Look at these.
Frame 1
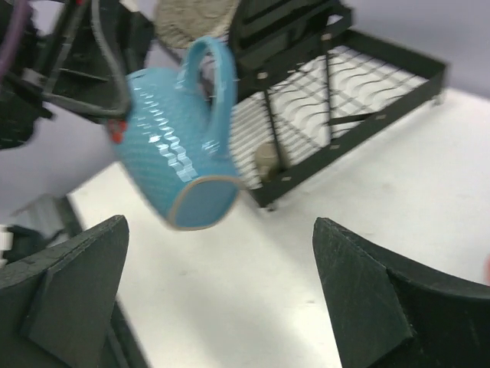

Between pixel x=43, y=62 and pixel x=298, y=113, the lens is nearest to pixel x=43, y=62.
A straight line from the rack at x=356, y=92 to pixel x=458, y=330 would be 28 in long.
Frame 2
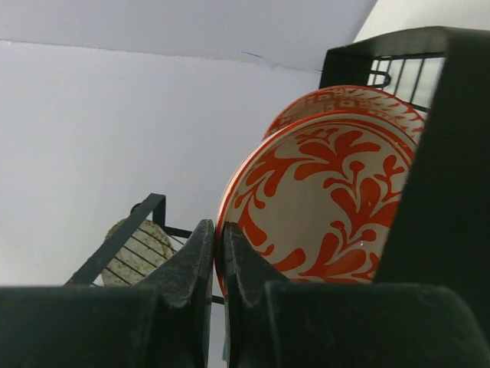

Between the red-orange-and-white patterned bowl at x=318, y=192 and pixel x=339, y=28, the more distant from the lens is pixel x=339, y=28.
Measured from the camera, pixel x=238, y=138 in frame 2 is 26 in away.
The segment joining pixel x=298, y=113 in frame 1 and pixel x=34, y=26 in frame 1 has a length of 20 in.
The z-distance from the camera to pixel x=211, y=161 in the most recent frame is 26 in.
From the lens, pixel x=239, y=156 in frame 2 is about 26 in away.
